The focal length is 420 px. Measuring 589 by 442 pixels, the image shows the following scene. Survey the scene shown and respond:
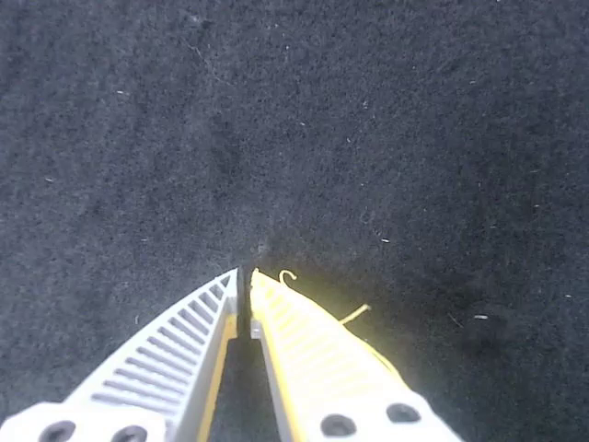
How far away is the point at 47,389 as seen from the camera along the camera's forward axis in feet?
0.42

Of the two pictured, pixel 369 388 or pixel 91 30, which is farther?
pixel 91 30

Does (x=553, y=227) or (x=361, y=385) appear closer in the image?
(x=361, y=385)

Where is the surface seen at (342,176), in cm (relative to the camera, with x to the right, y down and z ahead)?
(1.9, -1.2, 13.5)

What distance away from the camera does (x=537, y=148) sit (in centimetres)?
14.1

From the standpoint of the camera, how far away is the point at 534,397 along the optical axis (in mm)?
137

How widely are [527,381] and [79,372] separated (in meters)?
0.14

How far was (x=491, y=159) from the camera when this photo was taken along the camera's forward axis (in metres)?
0.14

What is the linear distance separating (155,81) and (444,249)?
10.8cm

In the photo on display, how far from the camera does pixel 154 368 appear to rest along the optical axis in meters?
0.08

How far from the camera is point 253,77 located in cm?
13.5

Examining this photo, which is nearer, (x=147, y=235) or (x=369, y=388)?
(x=369, y=388)

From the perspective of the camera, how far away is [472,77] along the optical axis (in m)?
0.14

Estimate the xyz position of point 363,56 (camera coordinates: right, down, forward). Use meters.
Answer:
(0.026, -0.052, 0.138)

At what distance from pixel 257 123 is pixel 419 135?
0.174ft

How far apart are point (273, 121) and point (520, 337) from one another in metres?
0.11

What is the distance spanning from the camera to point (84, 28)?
0.13 meters

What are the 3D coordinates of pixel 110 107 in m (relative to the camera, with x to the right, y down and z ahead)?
(-0.055, -0.034, 0.132)

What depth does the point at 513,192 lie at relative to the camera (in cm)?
13.9

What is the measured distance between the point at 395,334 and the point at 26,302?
115mm

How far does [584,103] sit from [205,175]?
0.13 m
